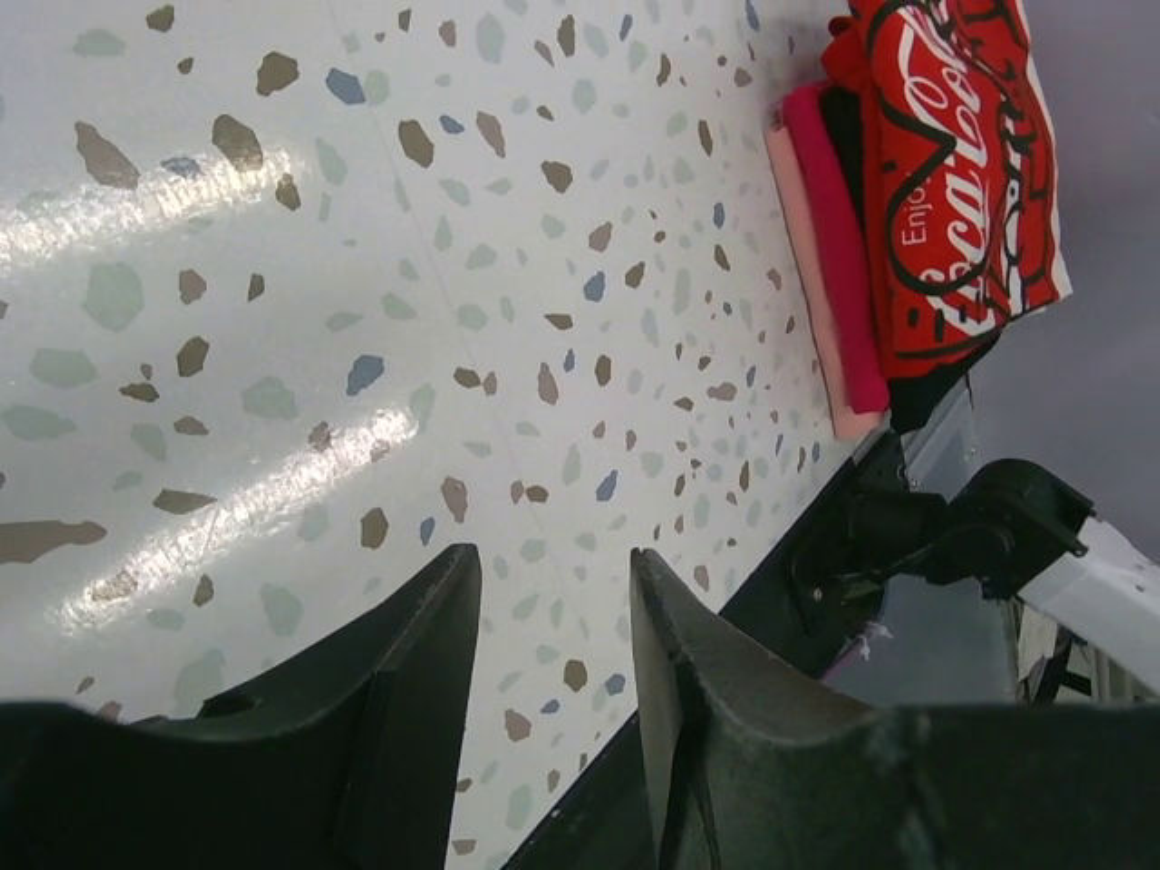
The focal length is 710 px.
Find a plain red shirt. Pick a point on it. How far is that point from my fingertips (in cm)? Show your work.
Where the fingertips would meet: at (552, 557), depth: about 14.8 cm
Plain red shirt: at (832, 238), depth: about 46.9 cm
Ahead = object depth - fingertip depth = 46.9 - 14.8 = 32.1 cm
Right of the fingertips: about 16.9 cm
Down from the fingertips: about -15.9 cm
Straight-line distance = sqrt(ahead^2 + right^2 + down^2) = sqrt(32.1^2 + 16.9^2 + (-15.9)^2) = 39.6 cm
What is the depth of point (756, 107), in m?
0.457
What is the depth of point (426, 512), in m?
0.295
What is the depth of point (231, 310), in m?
0.237
